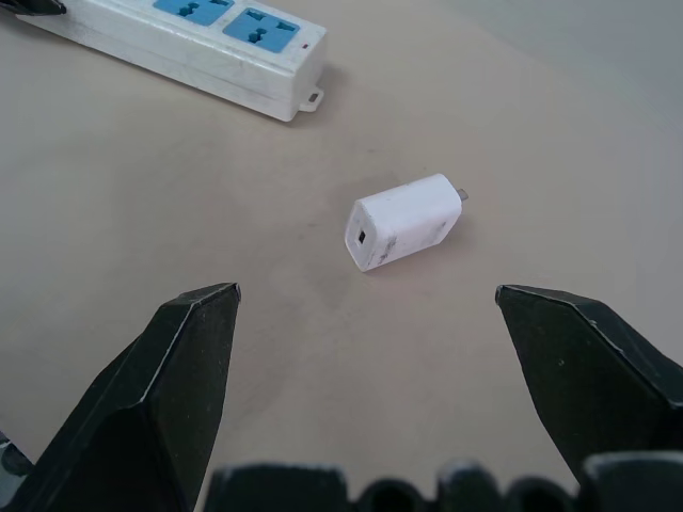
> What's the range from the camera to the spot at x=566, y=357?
Close to 7.5 centimeters.
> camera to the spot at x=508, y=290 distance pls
9.8 centimeters, roughly.
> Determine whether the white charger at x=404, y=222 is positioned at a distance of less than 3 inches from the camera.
Nope.
